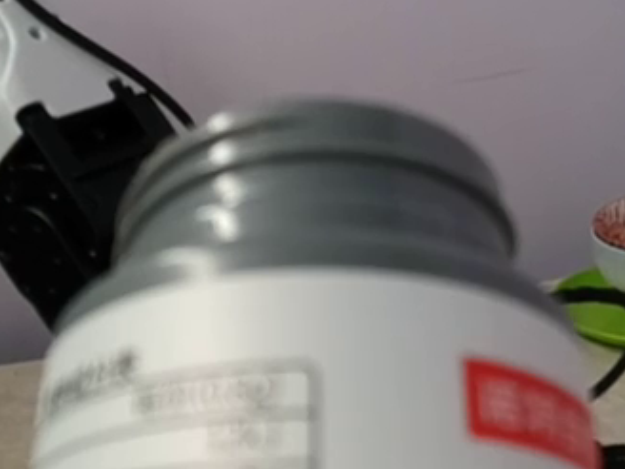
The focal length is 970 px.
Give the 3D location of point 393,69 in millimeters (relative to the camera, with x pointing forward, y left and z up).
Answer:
(808, -68, 138)

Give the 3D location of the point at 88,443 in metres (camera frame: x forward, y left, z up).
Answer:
(0.071, 0.017, -0.016)

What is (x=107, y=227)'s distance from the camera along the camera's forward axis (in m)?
0.331

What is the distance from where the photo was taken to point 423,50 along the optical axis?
810 millimetres

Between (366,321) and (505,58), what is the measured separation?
0.794m

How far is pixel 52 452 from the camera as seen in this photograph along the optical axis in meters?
0.075

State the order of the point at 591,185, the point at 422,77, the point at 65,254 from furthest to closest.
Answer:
the point at 591,185
the point at 422,77
the point at 65,254

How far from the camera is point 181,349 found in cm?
6.9

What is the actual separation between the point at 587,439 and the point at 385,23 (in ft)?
2.436

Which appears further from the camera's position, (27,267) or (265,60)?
(265,60)

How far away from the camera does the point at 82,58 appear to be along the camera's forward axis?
366 millimetres

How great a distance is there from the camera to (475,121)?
0.840m

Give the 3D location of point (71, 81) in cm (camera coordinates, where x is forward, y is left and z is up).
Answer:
(35.5, 9.0, 5.7)

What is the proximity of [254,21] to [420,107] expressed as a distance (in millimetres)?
162

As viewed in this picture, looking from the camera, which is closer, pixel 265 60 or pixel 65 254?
pixel 65 254

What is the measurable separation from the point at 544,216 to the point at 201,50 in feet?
1.149

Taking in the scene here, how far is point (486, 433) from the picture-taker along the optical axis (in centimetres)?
6.7

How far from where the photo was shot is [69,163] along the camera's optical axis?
33.5 cm

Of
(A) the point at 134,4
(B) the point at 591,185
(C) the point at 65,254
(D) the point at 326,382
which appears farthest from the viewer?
(B) the point at 591,185

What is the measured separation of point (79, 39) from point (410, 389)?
32.8cm

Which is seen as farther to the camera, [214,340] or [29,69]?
[29,69]

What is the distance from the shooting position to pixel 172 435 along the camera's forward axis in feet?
0.218
